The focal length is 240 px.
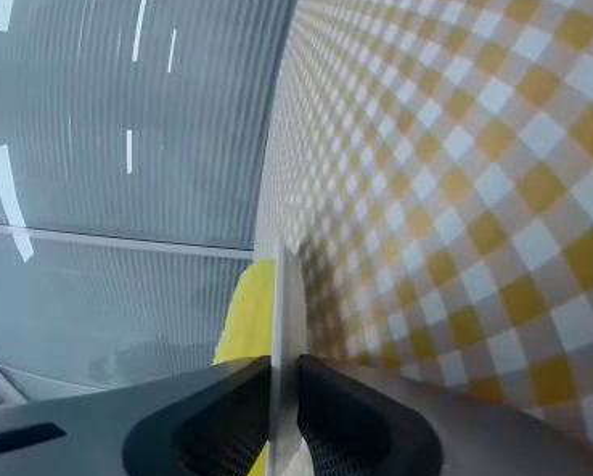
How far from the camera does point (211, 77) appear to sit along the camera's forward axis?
49.2 cm

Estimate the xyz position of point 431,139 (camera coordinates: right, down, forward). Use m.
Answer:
(0.053, -0.038, 0.085)

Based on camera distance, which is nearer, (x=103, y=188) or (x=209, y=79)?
(x=209, y=79)

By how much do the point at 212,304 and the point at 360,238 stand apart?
841 mm

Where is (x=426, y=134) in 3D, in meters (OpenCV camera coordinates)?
(0.052, -0.041, 0.087)

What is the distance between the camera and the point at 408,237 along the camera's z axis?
0.094m

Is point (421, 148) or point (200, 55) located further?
point (200, 55)

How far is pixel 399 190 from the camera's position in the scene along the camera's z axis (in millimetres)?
102

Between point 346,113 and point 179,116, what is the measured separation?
1.738 feet

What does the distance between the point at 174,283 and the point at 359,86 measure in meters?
0.820

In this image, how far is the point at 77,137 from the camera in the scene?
1.544ft

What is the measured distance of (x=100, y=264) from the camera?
0.665m

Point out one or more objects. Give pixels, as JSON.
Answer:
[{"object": "corn", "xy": [243, 309]}]

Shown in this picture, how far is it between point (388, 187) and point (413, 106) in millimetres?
38

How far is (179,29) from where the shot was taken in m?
0.415

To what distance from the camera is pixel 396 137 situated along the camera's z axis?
10.6 cm

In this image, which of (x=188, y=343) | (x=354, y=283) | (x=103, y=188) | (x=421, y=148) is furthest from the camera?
(x=188, y=343)

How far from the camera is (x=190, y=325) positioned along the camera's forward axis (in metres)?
0.889
